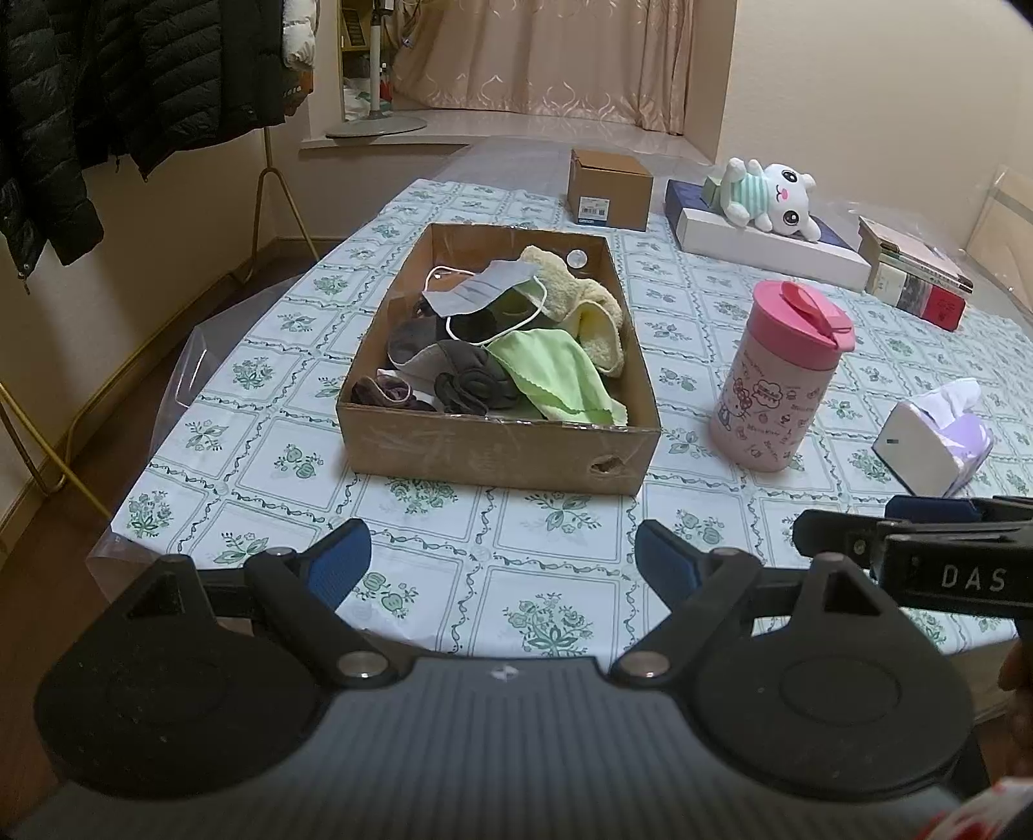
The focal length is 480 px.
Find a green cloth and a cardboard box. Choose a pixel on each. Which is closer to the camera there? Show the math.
Green cloth: pixel (547, 362), depth ≈ 36.3 cm
Cardboard box: pixel (388, 441), depth ≈ 31.5 cm
Depths: 31.5 < 36.3
Answer: cardboard box
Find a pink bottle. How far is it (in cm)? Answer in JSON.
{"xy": [798, 333], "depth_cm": 28.8}
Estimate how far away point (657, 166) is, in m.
1.158
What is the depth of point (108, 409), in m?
1.021
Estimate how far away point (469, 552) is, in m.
0.303
